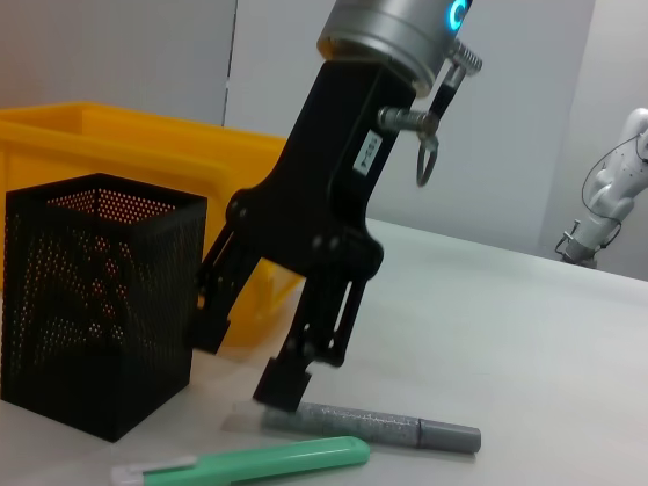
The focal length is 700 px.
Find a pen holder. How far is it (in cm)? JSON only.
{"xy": [102, 253], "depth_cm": 32.0}
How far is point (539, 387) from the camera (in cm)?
46.3
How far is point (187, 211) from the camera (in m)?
0.354
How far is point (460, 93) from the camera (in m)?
0.809
